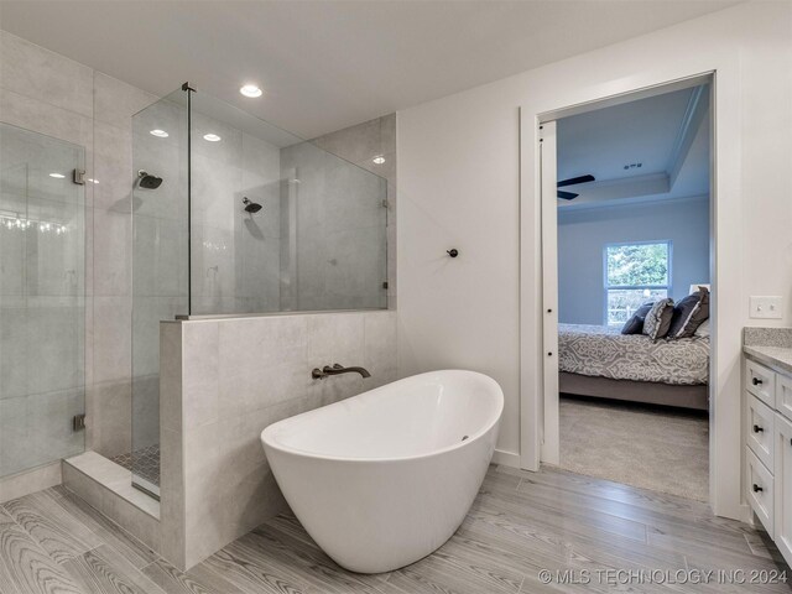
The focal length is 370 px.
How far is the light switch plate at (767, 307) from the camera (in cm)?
171.5
